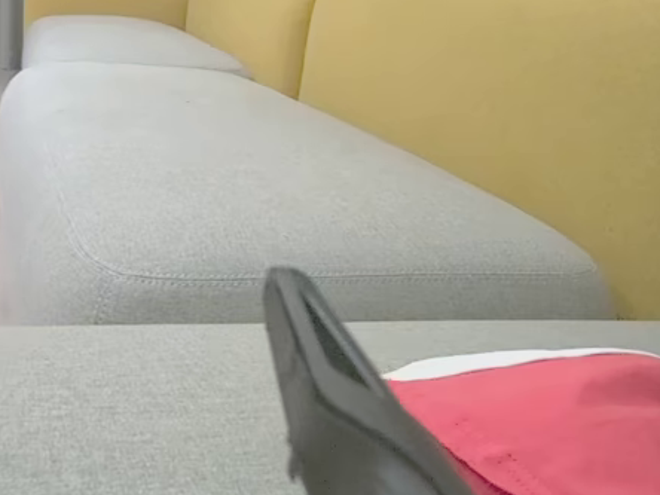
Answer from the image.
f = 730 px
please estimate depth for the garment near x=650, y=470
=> 11.6 in
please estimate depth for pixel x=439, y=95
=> 47.5 in
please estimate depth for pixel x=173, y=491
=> 11.2 in
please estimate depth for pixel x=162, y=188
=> 29.1 in
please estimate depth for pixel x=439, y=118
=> 47.3 in
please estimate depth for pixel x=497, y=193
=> 42.0 in
